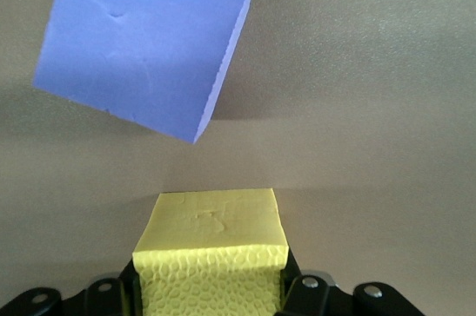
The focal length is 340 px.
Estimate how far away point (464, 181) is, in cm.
18.1
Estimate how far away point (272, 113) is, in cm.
17.4
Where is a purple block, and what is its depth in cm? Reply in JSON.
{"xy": [150, 9], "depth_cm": 10.7}
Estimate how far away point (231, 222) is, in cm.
14.5
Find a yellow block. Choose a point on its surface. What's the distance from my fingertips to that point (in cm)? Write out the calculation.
Where the fingertips would meet: at (215, 251), depth ≈ 16.4 cm
Yellow block: at (211, 251), depth ≈ 12.4 cm
Ahead = object depth - fingertip depth = 12.4 - 16.4 = -4.0 cm
Right of the fingertips ≈ 0.1 cm
Down from the fingertips ≈ -1.4 cm
Straight-line distance = √(ahead² + right² + down²) = √((-4.0)² + 0.1² + (-1.4)²) = 4.2 cm
